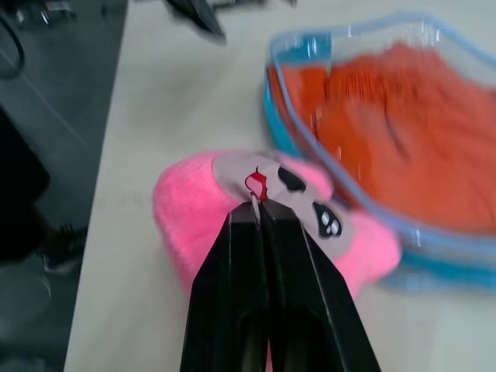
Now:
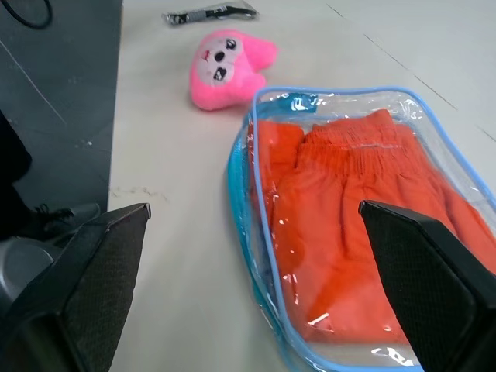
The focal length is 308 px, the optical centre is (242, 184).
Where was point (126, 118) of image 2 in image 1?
[120, 120]
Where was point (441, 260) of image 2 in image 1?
on the gripper
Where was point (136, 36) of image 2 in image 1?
[135, 36]
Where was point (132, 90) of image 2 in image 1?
[129, 90]
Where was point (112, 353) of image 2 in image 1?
on the gripper
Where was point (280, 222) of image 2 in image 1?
moved
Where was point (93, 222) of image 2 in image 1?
on the gripper
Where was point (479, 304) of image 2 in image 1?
on the gripper
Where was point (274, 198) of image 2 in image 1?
moved
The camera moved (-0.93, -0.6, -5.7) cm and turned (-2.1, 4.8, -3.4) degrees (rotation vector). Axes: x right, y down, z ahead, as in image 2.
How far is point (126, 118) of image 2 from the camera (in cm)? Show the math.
Match in image 1: (120, 120)
Lens distortion: small
With the camera's turn undone = (120, 120) rotated by (2.1, -4.8, 3.4) degrees = (92, 97)
Disparity in x = 92 - 126 = -34 px
Pixels from centre = 92 - 242 = -150 px
Depth = (focal length * move right - pixels from centre * move ahead) / disparity = (308 * (-0.93) - (-150) * (-5.7)) / (-34) = (-286.44 - 855) / (-34) = -1141.44 / (-34) = 33.6 cm
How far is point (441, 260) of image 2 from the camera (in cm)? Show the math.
Match in image 1: it moves with the camera, so can't triangulate
Depth by eye ≈ 6.4 cm
